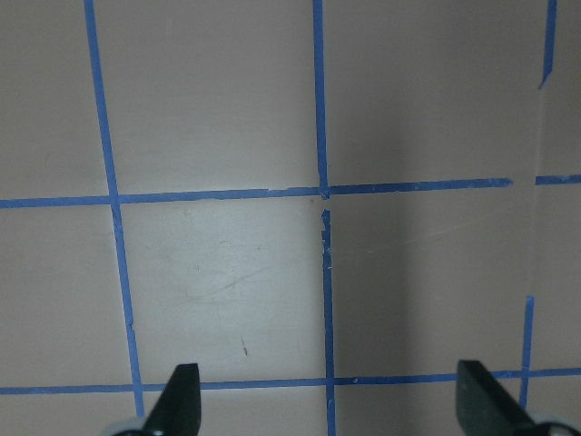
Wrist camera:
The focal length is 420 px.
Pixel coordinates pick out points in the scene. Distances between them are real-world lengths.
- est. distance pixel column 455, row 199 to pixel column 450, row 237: 44 mm
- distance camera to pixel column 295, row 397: 526 mm
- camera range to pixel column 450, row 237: 484 mm
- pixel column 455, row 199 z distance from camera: 475 mm
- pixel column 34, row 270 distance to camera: 497 mm
